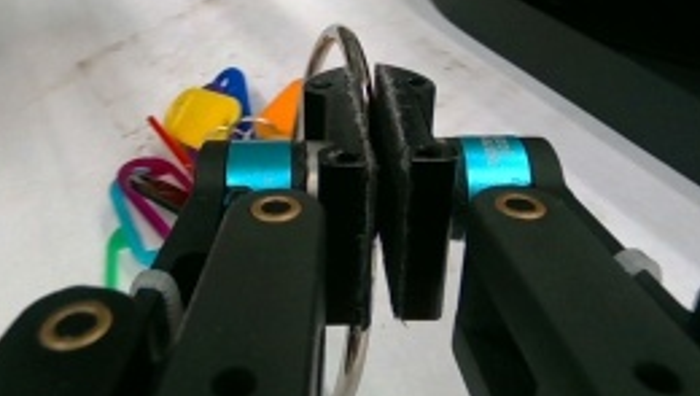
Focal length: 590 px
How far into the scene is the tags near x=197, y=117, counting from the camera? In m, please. 0.208 meters
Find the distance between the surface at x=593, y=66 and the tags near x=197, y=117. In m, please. 0.134 meters
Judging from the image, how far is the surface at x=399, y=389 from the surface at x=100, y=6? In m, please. 0.246 meters
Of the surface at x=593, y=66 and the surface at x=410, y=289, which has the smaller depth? The surface at x=410, y=289
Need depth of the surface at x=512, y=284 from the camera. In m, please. 0.067 meters
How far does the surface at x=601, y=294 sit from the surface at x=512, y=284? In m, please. 0.009 meters
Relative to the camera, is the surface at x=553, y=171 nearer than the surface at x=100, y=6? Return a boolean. True
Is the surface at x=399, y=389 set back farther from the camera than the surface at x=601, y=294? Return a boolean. True
